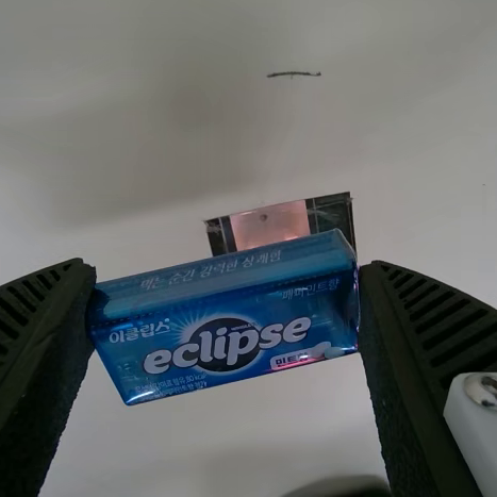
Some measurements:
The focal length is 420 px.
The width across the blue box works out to 4 cm.
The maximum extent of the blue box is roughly 7 cm.
